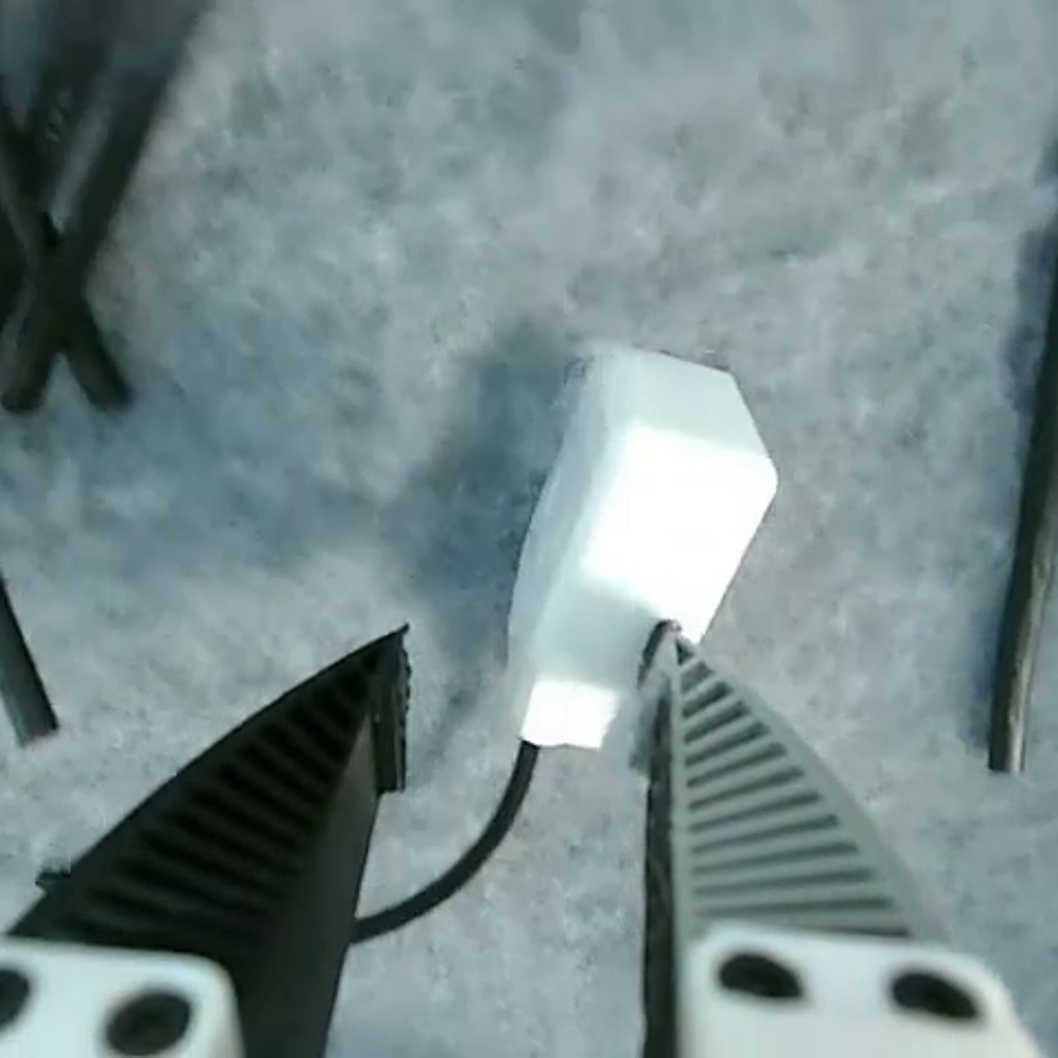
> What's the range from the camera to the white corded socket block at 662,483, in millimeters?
About 127mm
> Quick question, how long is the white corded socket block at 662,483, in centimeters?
About 5.9cm
